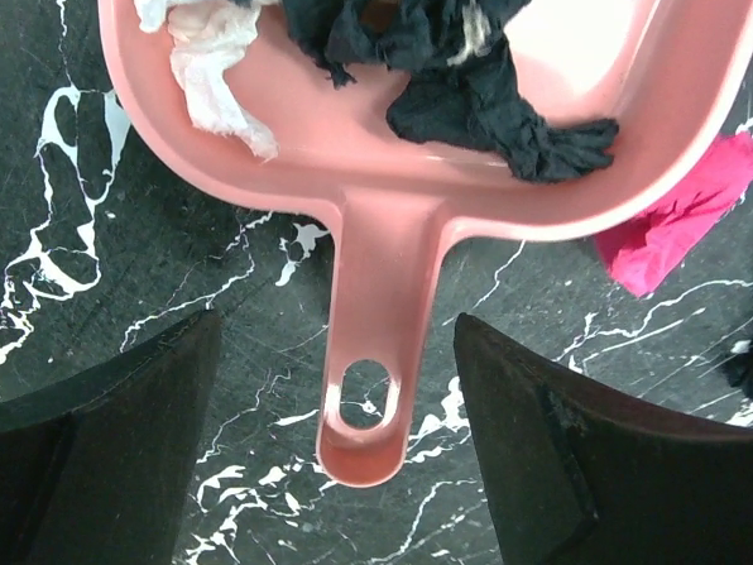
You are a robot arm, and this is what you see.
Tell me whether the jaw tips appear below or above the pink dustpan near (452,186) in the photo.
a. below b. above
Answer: a.
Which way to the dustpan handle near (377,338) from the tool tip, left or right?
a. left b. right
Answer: b.
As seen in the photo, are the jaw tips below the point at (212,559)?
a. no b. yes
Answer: a.
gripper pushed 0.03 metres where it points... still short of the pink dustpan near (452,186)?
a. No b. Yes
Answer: a.
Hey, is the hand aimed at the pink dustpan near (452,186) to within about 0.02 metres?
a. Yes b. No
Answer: b.
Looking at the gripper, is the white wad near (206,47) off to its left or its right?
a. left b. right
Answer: a.
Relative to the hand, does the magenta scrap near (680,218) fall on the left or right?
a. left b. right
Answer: b.
